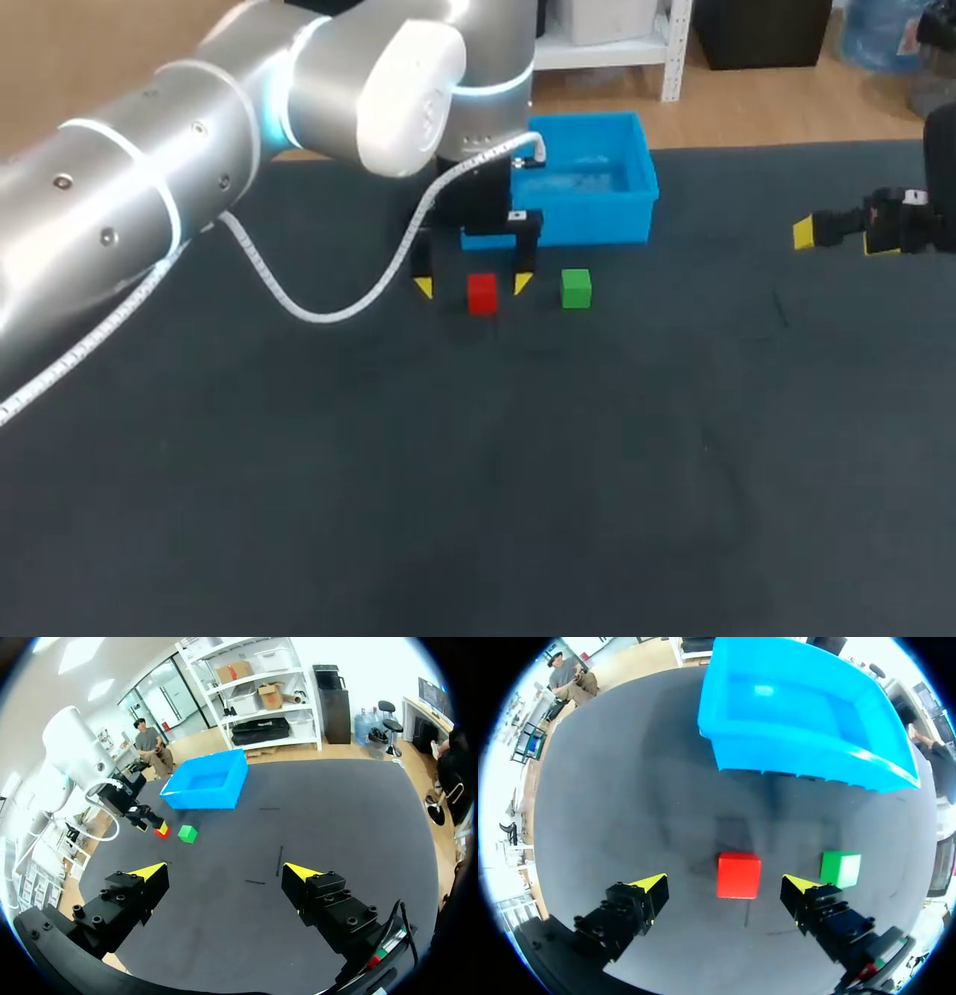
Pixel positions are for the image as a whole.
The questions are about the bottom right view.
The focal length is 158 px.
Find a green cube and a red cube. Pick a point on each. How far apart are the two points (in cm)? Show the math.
Green cube: pixel (840, 867), depth ≈ 10.0 cm
Red cube: pixel (737, 876), depth ≈ 10.3 cm
Gap across the image ≈ 8.7 cm
Depth gap = 10.3 - 10.0 = 0.3 cm
Total distance = √(gap across the image² + depth gap²) = √(8.7² + 0.3²) = 8.7 cm
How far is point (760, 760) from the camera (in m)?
0.107
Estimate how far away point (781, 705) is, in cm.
13.4
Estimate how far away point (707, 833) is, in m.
0.133
